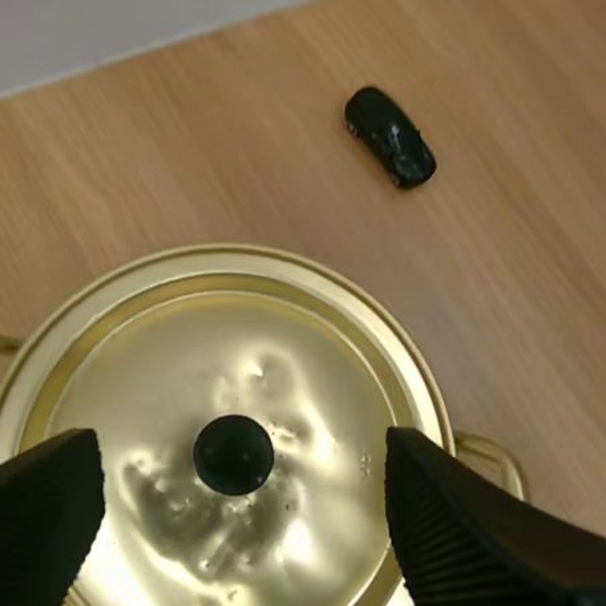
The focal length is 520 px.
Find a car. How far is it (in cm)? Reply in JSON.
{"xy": [375, 120], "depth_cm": 30.7}
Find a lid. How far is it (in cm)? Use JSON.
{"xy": [239, 379], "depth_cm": 19.7}
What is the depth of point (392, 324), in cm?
21.2
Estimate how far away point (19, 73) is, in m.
0.281
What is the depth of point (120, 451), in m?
0.183
